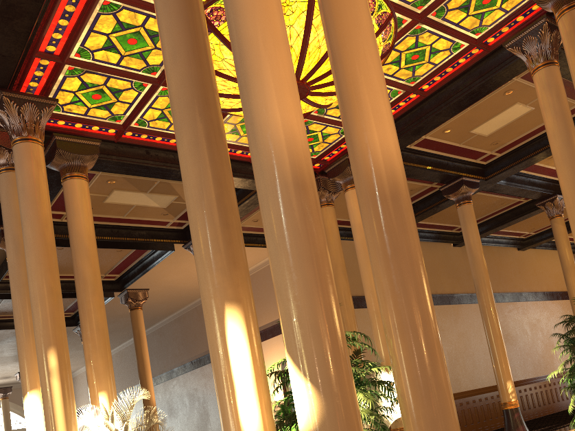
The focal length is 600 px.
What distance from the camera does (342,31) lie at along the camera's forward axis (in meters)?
4.37

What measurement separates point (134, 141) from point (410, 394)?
24.6ft

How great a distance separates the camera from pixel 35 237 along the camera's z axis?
741 cm

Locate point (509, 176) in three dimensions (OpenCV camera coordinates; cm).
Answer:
(528, -92, 1438)

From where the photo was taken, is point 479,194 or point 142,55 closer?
point 142,55

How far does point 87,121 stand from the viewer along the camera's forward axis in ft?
30.3

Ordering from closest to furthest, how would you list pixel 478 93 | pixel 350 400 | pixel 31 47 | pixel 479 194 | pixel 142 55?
pixel 350 400 < pixel 31 47 < pixel 142 55 < pixel 478 93 < pixel 479 194

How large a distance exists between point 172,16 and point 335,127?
637 cm

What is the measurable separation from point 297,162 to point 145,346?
14.1 m

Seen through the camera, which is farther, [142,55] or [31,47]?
[142,55]

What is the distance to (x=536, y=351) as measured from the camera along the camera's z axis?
1978cm

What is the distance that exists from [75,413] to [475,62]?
7.48 metres

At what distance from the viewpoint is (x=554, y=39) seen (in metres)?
8.43

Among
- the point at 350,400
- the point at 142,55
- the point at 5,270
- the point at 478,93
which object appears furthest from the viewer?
the point at 5,270

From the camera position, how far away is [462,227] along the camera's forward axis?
43.3 ft

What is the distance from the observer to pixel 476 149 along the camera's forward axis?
12752 mm

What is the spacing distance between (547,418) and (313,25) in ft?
48.9

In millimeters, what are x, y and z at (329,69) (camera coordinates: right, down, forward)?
(521, -1826, 8149)

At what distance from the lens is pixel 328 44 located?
14.7 feet

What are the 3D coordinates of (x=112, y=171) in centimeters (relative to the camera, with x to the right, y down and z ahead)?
(-283, -66, 1021)

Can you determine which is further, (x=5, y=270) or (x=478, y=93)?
(x=5, y=270)

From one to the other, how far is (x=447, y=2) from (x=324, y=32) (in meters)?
4.31

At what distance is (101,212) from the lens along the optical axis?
12.4 m
